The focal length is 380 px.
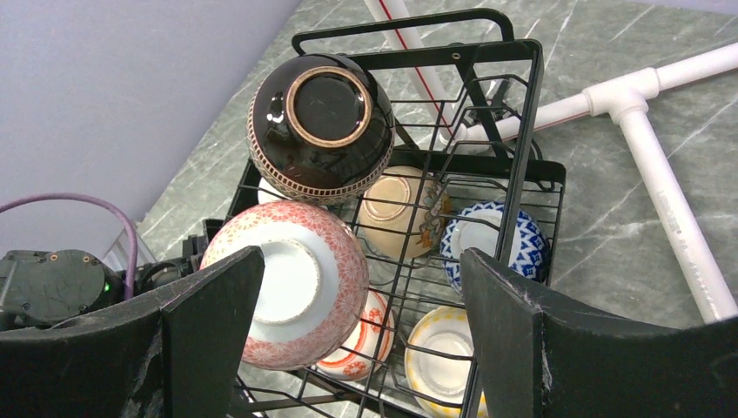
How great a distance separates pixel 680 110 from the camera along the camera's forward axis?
1.331ft

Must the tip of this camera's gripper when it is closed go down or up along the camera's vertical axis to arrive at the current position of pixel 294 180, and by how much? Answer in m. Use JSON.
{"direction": "up", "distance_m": 0.036}

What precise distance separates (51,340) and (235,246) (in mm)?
174

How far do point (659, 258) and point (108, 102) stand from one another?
83.6 cm

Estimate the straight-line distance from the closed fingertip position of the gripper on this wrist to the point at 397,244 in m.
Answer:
0.282

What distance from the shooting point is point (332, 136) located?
23.7cm

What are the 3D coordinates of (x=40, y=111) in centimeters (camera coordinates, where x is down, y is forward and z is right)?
(-15.4, 59.7, -53.6)

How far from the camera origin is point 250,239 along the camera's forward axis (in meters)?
0.222

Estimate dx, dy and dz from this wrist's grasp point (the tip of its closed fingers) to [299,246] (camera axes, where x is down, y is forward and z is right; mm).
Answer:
(3, 66, -38)

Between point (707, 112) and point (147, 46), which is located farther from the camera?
point (147, 46)

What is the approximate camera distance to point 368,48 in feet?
2.165

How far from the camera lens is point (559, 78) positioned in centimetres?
48.1

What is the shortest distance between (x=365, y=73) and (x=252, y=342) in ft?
0.614

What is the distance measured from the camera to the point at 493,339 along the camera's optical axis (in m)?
0.107

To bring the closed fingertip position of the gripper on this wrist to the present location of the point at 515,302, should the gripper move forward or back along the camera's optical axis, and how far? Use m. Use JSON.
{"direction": "back", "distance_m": 0.060}

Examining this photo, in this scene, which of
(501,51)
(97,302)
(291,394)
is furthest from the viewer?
(291,394)

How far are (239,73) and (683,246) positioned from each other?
2.634ft

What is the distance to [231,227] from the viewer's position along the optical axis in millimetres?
233

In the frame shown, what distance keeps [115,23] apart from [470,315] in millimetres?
752

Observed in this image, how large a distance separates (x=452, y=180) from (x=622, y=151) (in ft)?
0.628

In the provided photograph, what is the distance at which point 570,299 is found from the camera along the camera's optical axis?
0.300 feet

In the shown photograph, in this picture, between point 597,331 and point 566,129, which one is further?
point 566,129

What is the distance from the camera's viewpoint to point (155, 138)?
0.740 metres

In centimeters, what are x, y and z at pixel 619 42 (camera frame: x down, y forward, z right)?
(-20.5, 46.3, 30.2)

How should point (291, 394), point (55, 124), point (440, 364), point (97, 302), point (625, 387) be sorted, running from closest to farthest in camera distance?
point (625, 387), point (97, 302), point (440, 364), point (291, 394), point (55, 124)

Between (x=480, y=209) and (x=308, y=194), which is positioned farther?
(x=480, y=209)

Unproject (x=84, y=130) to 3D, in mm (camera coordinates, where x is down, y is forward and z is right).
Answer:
(-134, 650, -506)
